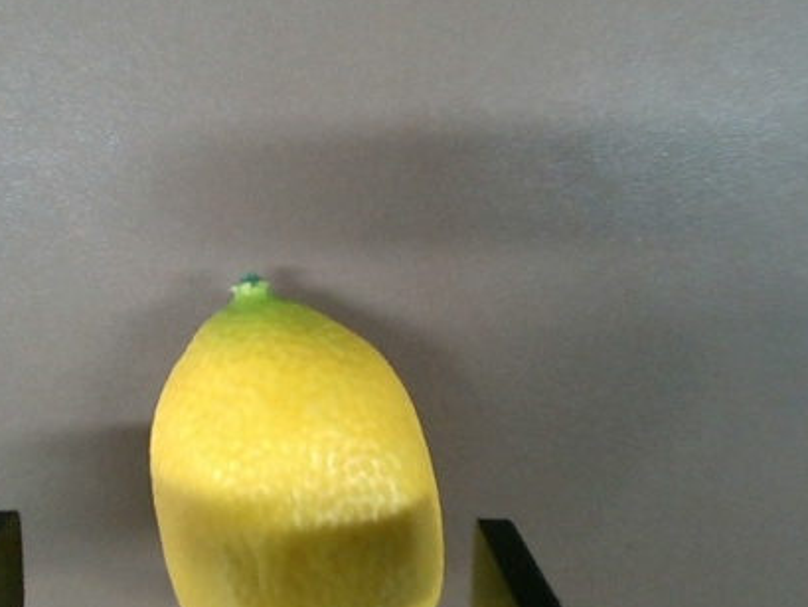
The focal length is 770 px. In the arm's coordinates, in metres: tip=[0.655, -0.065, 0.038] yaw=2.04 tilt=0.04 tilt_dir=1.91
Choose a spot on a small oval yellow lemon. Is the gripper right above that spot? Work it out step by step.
Small oval yellow lemon: pixel (297, 507)
Spot straight below the gripper: (248, 555)
Gap right in the image ≈ 0.010 m
Gap up in the image ≈ 0.017 m
Image right, in the arm's axes = (cos(yaw), sin(yaw)) = (cos(2.04), sin(2.04)) = (-0.452, 0.892)
Image up, in the arm's axes = (-sin(yaw), cos(yaw)) = (-0.892, -0.452)
Move = gap right * image right + gap up * image up = 0.010 * (-0.452, 0.892) + 0.017 * (-0.892, -0.452) = (-0.020, 0.001) m
New position = tip + move = (0.655, -0.065) + (-0.020, 0.001) = (0.635, -0.064) m
Length of the move = sqrt((-0.020)^2 + 0.001^2) = 0.02002 m
Lined up (within 0.02 m)? 0.02002 >= 0.02, so no
